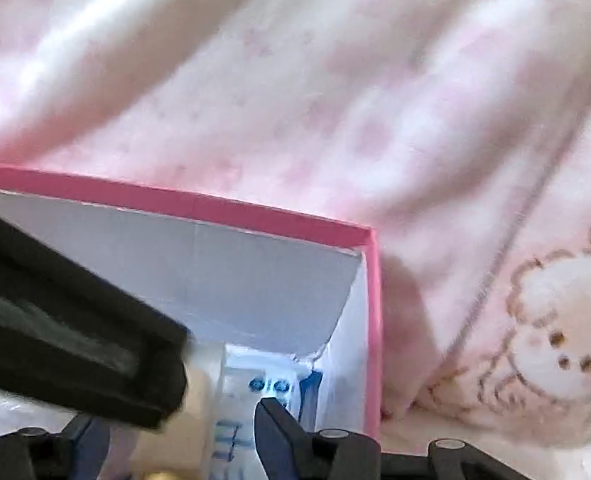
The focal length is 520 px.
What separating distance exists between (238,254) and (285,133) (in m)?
0.06

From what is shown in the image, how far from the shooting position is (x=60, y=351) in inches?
2.82

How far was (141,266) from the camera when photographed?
255mm

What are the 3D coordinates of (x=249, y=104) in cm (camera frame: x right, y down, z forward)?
(-2.0, -6.4, 24.5)

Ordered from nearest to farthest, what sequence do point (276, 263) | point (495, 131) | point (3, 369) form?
point (3, 369) → point (495, 131) → point (276, 263)

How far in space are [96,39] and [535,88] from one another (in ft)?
0.67

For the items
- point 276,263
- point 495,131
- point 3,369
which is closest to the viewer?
point 3,369

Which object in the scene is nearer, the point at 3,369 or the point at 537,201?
the point at 3,369

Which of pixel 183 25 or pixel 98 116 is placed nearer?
pixel 183 25

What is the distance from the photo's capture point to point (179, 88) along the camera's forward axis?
24.6 cm

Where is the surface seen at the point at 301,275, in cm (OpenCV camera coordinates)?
(0.3, 1.7, 24.9)

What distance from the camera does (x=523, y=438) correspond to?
0.911 ft

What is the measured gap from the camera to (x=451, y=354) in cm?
26.2

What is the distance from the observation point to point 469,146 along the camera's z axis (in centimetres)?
22.7

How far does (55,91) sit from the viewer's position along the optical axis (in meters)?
0.25

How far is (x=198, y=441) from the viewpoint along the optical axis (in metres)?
0.21

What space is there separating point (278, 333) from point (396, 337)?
0.06 metres

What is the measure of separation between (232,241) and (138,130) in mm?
77

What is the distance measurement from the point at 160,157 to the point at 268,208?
0.236 feet

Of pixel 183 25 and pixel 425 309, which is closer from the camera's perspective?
pixel 183 25

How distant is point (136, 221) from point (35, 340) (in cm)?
17.4

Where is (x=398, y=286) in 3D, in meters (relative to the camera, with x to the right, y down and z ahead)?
(0.050, 0.021, 0.253)

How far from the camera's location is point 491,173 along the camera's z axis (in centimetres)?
23.2
